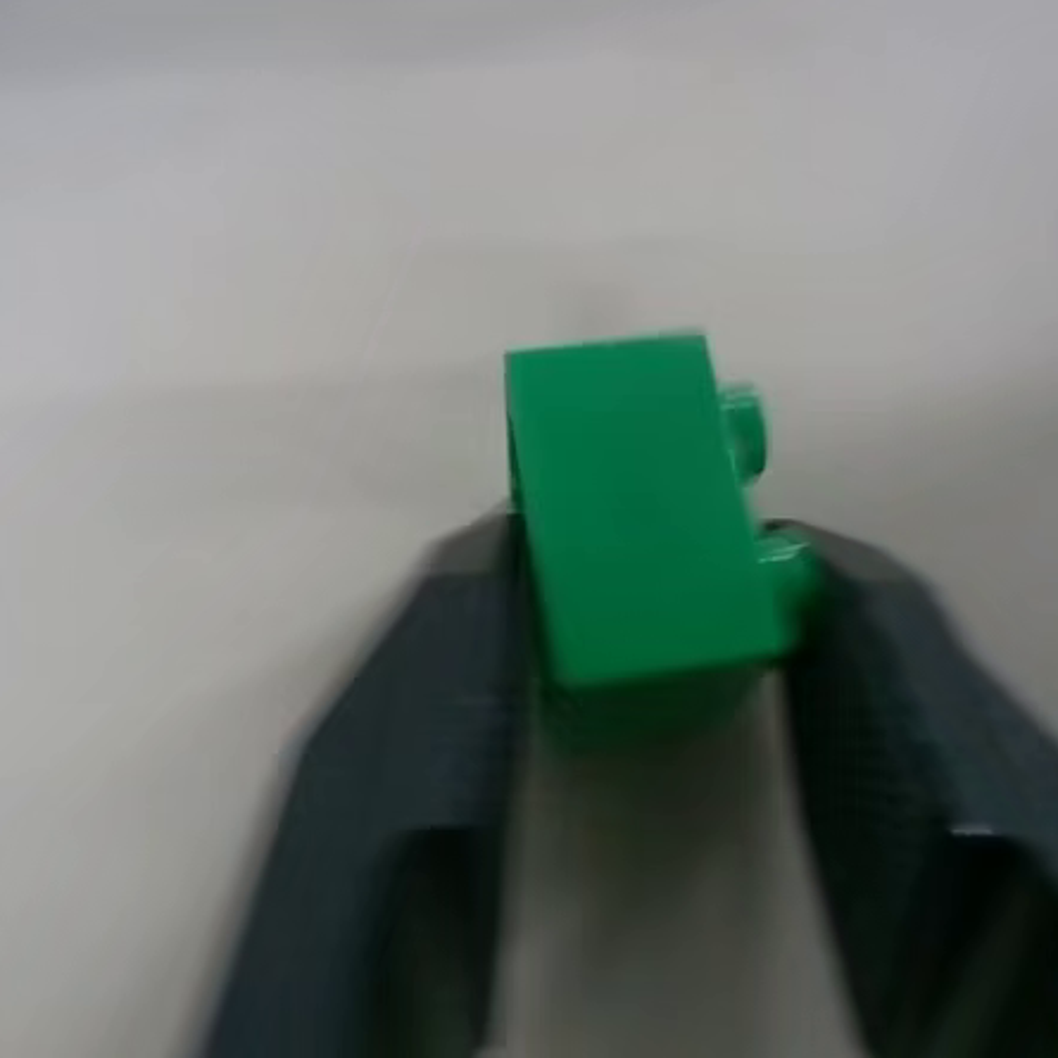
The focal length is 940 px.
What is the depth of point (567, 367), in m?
0.089
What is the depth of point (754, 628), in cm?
7.9
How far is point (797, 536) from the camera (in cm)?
8.8
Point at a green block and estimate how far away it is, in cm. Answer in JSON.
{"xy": [664, 607], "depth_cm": 8.0}
